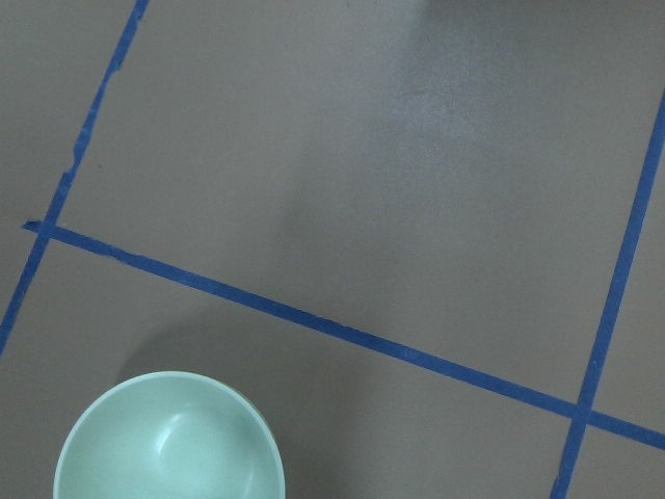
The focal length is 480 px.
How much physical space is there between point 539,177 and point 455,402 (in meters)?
0.168

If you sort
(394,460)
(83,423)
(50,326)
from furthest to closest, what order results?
(50,326)
(394,460)
(83,423)

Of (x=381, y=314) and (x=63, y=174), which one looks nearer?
(x=381, y=314)

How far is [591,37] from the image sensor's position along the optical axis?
1.153 ft

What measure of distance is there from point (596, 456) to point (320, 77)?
325 millimetres

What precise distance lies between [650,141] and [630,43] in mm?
76

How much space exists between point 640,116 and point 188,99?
0.329 meters

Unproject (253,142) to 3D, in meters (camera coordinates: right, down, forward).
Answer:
(-0.059, -0.077, 0.353)

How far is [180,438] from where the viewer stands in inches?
12.78

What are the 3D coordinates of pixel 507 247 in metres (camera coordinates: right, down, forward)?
(0.121, 0.000, 0.336)

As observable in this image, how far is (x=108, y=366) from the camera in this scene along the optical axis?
0.338 m

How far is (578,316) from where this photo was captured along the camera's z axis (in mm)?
328

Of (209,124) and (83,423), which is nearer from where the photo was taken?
(83,423)

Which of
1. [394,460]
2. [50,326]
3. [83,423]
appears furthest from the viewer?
[50,326]

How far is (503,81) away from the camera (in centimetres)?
35.0

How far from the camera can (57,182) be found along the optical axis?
0.356 m

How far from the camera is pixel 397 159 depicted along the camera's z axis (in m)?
0.347

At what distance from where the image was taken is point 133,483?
315 millimetres

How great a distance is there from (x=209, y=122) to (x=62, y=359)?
20.0cm

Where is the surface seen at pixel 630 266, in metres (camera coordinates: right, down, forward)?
(0.205, 0.013, 0.331)

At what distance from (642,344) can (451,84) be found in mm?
224

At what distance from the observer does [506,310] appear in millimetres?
331
